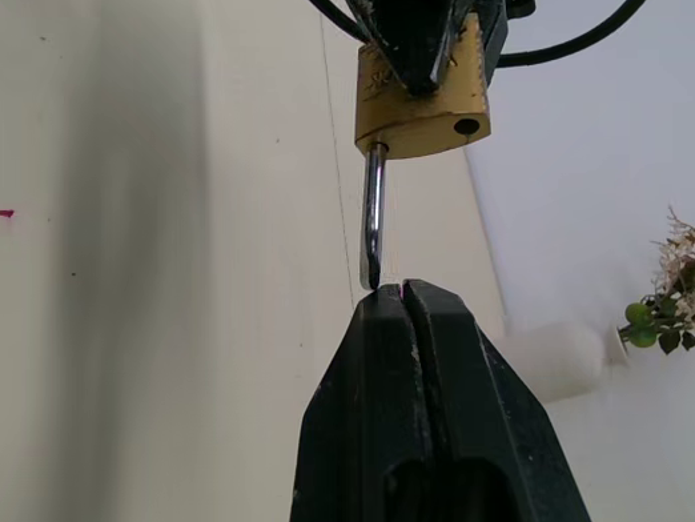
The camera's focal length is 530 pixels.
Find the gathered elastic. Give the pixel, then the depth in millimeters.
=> Can't see any gathered elastic.
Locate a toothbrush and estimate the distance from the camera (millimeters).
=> Not in the image.
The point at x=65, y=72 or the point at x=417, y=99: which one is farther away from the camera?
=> point at x=65, y=72
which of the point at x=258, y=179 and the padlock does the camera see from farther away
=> point at x=258, y=179
